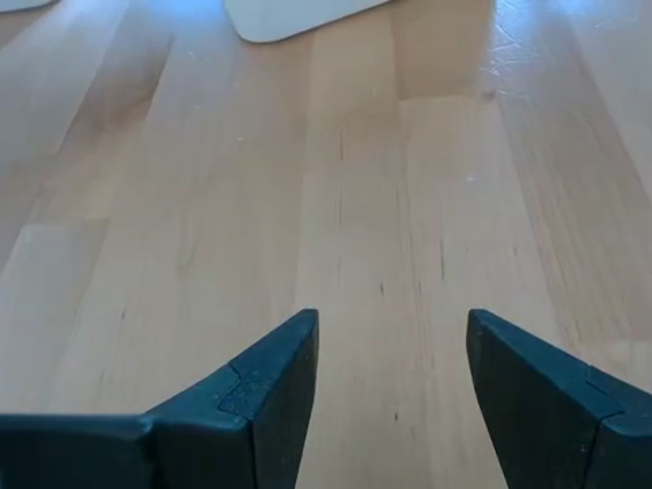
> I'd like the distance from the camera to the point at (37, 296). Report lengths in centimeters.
19.6 centimeters.
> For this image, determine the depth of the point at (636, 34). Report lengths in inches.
8.5 inches.
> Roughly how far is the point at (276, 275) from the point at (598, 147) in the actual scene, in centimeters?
14.7 centimeters.
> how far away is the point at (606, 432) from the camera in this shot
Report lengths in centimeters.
5.4 centimeters.
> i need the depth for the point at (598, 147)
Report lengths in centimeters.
18.2 centimeters.
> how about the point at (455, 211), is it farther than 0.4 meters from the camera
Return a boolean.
False
